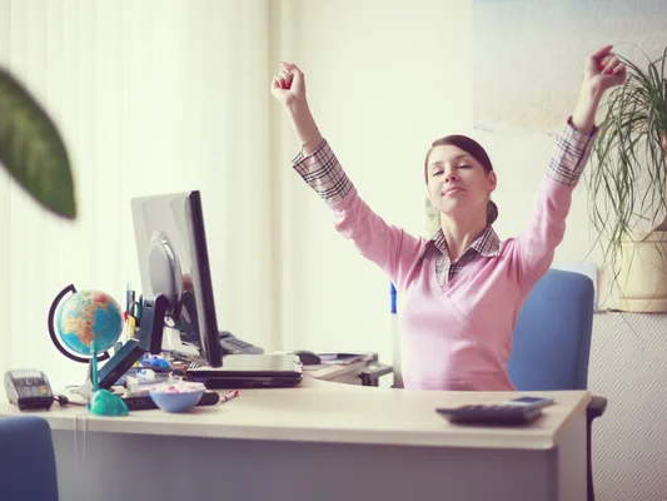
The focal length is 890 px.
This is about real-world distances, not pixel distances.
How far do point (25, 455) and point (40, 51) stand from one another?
1433 millimetres

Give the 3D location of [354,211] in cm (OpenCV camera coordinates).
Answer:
(5, -9, 201)

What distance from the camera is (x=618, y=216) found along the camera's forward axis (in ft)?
9.75

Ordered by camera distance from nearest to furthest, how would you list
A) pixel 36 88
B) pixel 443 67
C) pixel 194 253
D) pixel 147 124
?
pixel 194 253, pixel 36 88, pixel 147 124, pixel 443 67

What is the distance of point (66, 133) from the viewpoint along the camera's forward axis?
2481 mm

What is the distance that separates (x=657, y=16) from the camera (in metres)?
3.20

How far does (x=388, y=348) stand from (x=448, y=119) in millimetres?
944

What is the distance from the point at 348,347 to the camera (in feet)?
12.0

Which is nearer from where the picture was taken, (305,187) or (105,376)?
(105,376)

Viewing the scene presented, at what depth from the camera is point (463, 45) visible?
3480 mm

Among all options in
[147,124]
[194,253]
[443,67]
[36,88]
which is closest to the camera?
[194,253]

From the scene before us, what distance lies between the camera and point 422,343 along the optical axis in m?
1.95

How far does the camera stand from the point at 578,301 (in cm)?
215

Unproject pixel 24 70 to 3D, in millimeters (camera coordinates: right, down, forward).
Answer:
(-812, -472, 2346)

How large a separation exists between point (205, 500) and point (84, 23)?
162cm

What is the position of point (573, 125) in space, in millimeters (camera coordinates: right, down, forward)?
(475, -246, 1749)

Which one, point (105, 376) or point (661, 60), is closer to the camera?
point (105, 376)

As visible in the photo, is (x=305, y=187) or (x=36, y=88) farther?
(x=305, y=187)

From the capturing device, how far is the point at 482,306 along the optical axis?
75.7 inches

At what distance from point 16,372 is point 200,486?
45cm

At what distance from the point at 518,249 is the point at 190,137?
1607mm

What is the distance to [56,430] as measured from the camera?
5.03ft

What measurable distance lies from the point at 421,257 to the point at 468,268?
124mm
